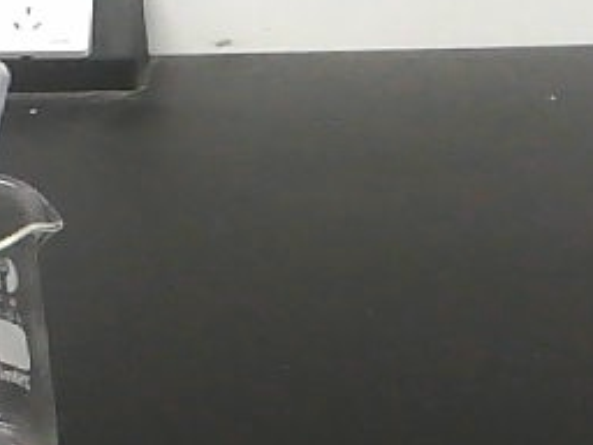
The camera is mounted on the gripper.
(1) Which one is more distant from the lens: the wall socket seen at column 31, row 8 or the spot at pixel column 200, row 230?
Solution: wall socket seen at column 31, row 8
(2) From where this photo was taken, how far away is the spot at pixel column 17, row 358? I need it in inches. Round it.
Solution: 14
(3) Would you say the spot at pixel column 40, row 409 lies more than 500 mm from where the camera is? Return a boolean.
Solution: False
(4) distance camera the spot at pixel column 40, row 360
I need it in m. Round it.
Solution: 0.38
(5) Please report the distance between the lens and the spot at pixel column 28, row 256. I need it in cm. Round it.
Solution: 36
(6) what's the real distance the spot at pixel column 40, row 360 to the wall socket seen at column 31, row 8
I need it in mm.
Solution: 493
